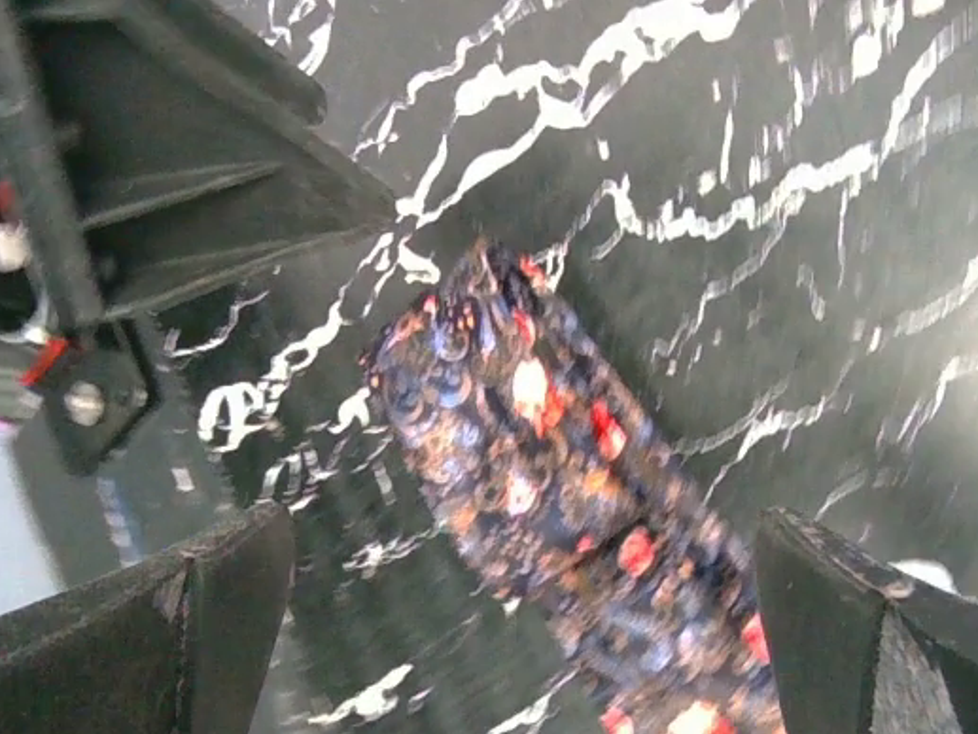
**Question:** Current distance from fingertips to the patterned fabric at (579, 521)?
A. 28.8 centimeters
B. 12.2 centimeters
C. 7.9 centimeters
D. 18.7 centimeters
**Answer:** C

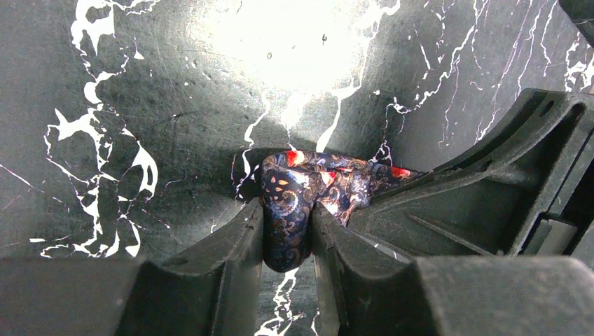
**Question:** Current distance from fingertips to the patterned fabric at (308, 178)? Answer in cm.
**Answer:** 2.6 centimeters

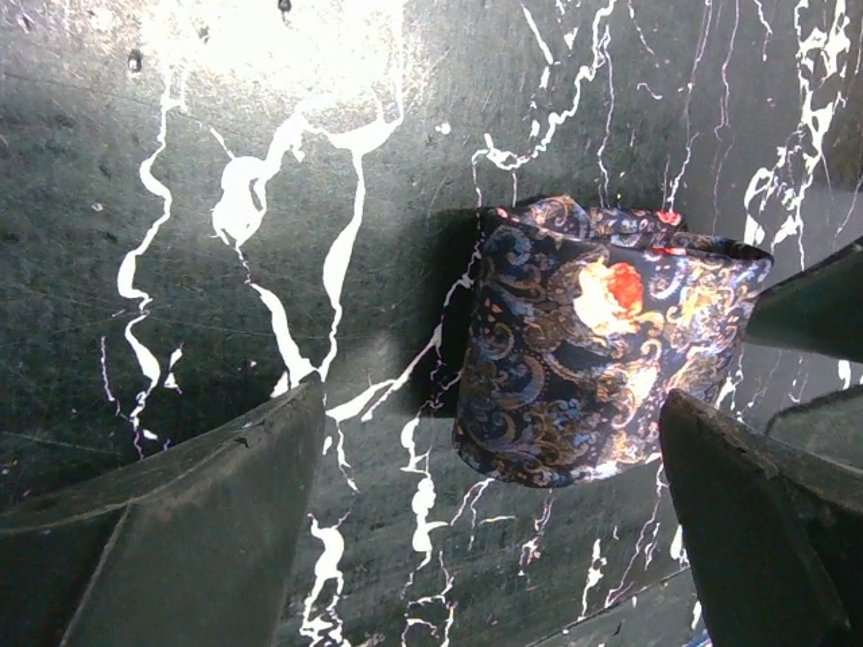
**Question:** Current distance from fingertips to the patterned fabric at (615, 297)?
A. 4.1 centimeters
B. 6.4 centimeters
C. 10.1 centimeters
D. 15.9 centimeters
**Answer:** A

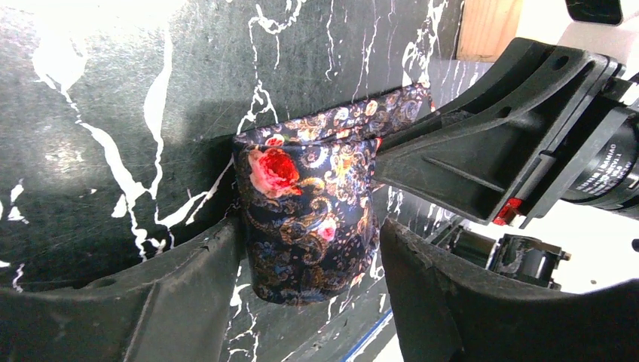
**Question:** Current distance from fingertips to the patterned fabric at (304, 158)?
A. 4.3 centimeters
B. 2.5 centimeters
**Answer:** A

